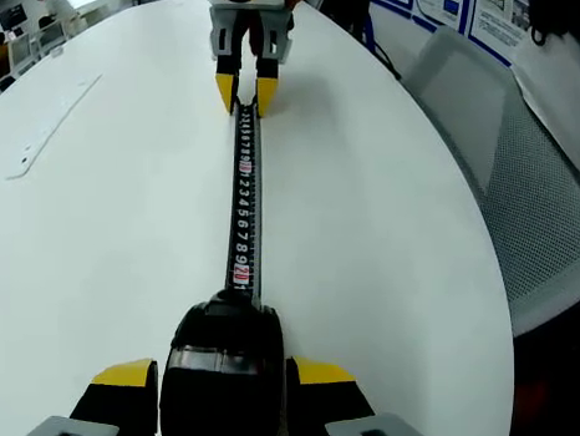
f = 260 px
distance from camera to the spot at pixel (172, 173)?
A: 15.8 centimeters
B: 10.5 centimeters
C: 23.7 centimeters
C
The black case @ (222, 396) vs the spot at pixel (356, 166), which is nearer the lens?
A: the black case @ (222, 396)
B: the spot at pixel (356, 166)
A
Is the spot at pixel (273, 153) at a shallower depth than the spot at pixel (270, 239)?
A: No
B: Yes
A
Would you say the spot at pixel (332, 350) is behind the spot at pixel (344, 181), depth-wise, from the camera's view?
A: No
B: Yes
A
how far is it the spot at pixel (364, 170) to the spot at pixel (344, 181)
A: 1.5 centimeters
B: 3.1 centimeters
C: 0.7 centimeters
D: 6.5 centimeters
B
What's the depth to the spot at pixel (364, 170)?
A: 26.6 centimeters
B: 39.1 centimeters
A
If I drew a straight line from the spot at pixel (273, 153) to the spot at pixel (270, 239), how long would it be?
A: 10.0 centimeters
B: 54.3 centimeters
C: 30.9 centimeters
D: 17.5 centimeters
A
